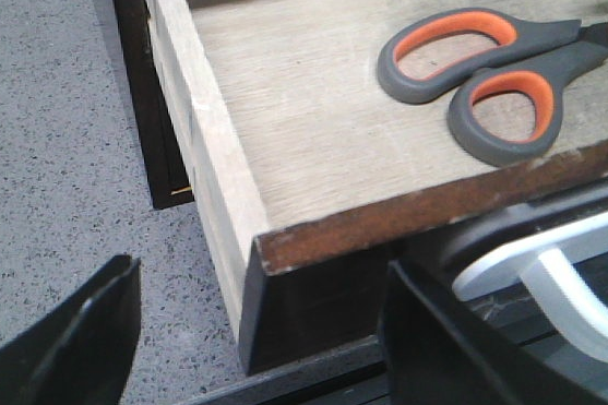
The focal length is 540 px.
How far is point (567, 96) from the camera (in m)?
0.244
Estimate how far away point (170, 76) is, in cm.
18.7
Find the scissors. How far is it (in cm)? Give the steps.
Position in the image: (538, 57)
Edges: (377, 74), (562, 94)
Size in pixels = √((562 − 377)² + (94 − 74)²) = 186 px
Real size ≈ 7.7 cm
Depth = focal length × real size / size in pixels = 540 × 7.7 / 186 = 22.4 cm
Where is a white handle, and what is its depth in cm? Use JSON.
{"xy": [538, 259], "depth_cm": 13.8}
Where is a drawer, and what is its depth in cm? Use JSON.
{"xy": [276, 0], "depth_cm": 27.2}
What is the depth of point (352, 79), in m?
0.244
